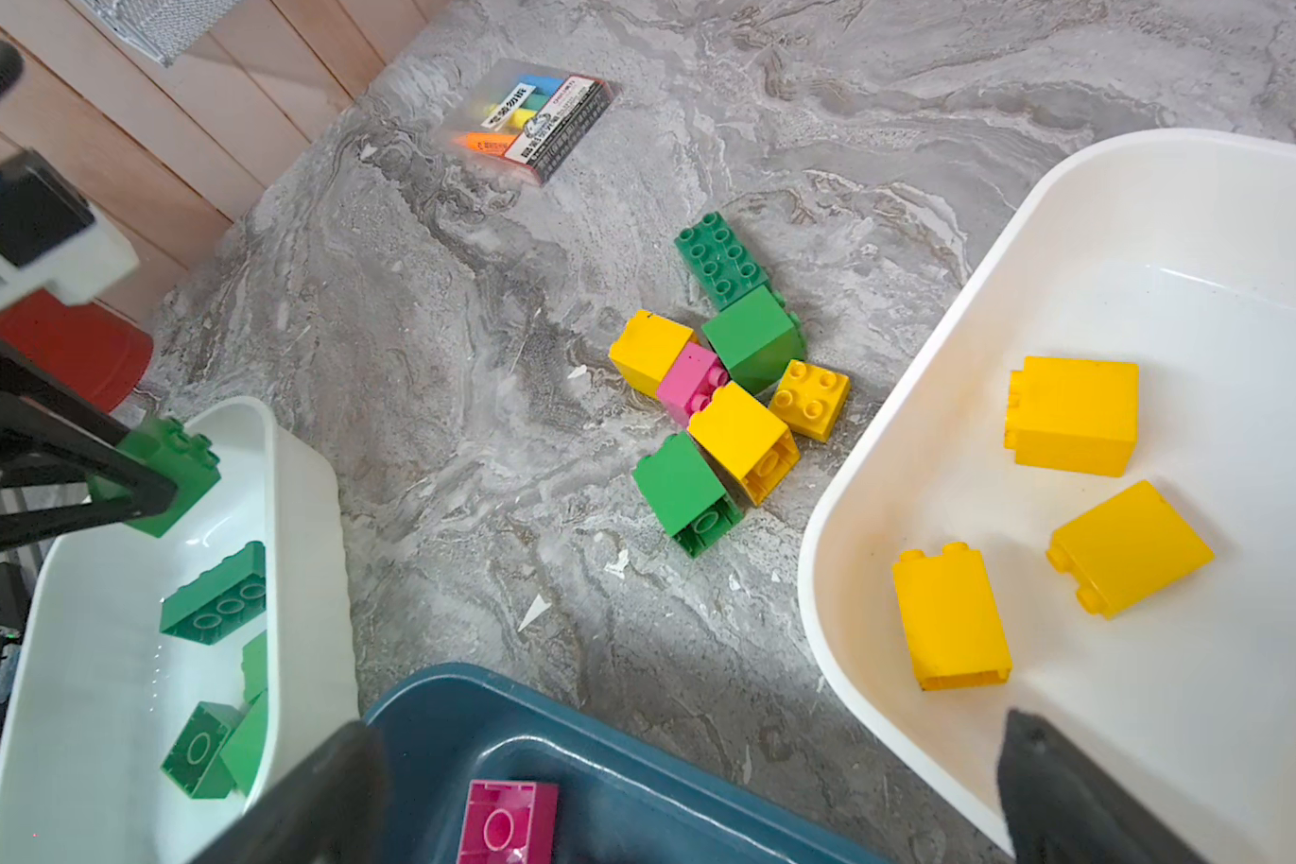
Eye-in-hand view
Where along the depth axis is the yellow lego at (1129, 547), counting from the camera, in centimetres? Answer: 22.9 cm
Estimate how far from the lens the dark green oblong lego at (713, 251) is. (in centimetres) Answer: 36.7 cm
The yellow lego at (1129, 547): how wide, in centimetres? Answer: 4.2 cm
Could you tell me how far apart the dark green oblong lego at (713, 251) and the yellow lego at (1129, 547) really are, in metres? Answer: 0.238 m
